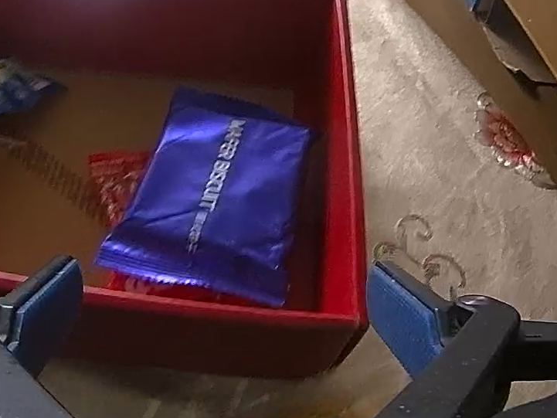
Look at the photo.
**From the camera's point of view, which is nearer: the blue packet at (210, 213) or the red box at (278, 39)?**
the blue packet

**would the blue packet at (210, 213) be more than 0.1 m across**
nope

**What's the distance between the red box at (278, 39) and the blue packet at (210, 213)?**
0.117 m

